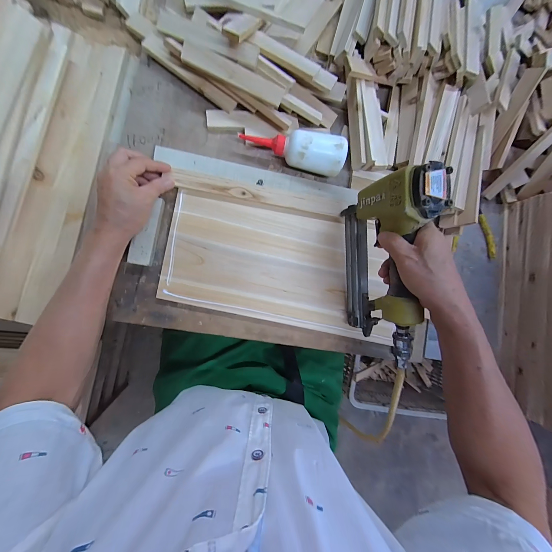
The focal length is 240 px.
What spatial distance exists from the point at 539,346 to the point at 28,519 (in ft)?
2.365

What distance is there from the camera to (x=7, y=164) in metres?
0.323

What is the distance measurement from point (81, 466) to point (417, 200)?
0.442m

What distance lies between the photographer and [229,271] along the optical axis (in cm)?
39.2

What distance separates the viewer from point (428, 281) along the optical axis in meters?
0.258

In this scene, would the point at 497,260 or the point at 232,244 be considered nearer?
the point at 232,244

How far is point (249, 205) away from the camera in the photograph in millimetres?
388

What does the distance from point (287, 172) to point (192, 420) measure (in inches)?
15.90

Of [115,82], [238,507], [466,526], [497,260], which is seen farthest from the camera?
[497,260]

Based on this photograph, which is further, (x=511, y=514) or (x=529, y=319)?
(x=529, y=319)

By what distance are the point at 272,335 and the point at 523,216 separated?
57.2cm

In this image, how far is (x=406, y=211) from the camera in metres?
0.270

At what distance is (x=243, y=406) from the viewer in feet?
1.016

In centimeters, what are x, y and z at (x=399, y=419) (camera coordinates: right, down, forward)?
(62.0, 71.8, 117.9)

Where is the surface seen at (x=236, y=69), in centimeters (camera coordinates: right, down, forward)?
(-6.0, -31.3, 35.6)

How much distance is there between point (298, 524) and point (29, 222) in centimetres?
49.4

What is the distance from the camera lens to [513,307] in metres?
0.483

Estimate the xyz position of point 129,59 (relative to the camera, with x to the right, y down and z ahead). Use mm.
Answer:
(-239, -353, 385)

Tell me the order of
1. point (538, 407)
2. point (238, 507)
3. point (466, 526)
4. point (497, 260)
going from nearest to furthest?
point (238, 507) → point (466, 526) → point (538, 407) → point (497, 260)

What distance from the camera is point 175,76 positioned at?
0.388 metres

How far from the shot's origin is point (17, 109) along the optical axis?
1.069 ft

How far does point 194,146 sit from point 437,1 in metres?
0.517

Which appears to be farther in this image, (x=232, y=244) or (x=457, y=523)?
(x=232, y=244)
